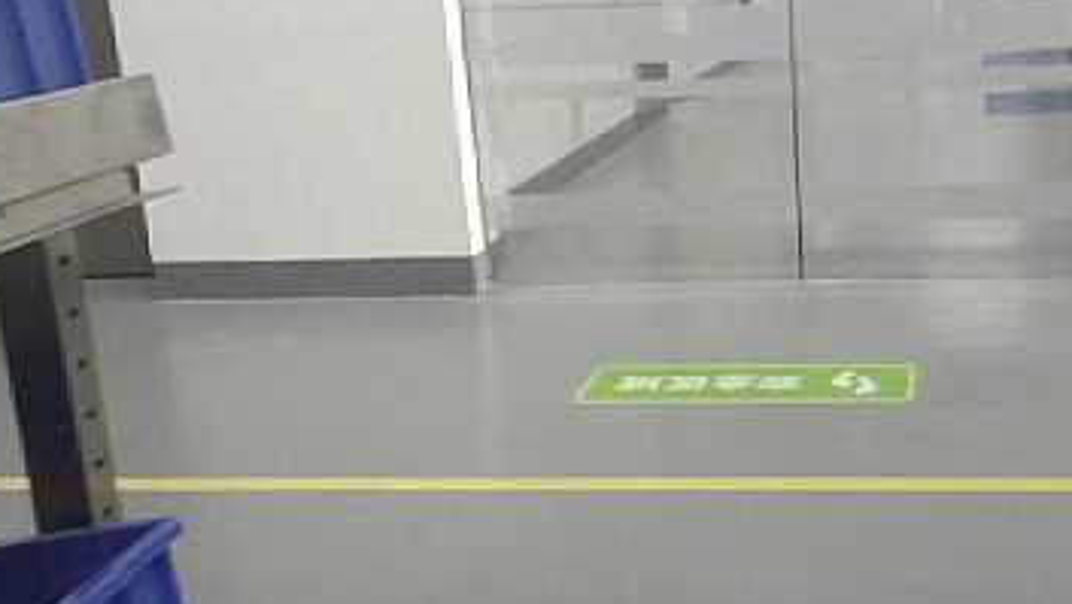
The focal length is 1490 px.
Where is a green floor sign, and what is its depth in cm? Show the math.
Location: (617, 380)
Edges: (587, 383), (915, 383)
Apparent size = 915 − 587 = 328 px
Physical size ≈ 72.6 cm
Distance from the camera = focal length × physical size ÷ apparent size = 1490 × 72.6 ÷ 328 = 329.8 cm
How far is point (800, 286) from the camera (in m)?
4.040
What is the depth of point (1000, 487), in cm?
262.1
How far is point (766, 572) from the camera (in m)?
2.343
